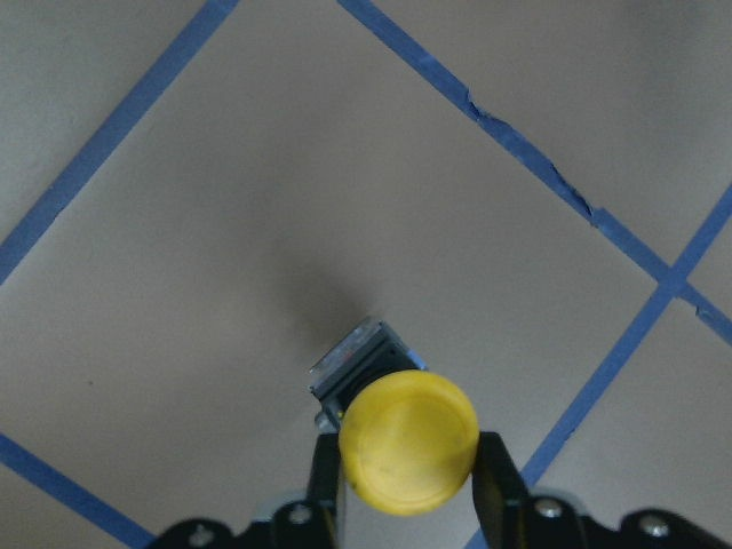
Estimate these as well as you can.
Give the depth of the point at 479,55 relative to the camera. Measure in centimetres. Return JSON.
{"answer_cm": 24.0}

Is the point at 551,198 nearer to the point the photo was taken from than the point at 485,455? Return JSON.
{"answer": false}

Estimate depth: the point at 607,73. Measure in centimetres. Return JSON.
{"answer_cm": 24.8}

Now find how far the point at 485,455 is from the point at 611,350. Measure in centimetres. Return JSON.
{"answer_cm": 14.0}

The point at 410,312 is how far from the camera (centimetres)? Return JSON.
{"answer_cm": 24.0}

